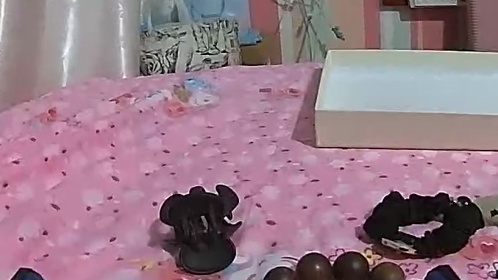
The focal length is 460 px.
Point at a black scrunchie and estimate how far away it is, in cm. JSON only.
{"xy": [398, 212], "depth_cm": 25.9}
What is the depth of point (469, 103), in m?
0.440
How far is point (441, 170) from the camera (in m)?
0.319
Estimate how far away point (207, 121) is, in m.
0.456
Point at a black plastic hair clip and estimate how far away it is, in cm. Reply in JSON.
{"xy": [197, 215], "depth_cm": 24.7}
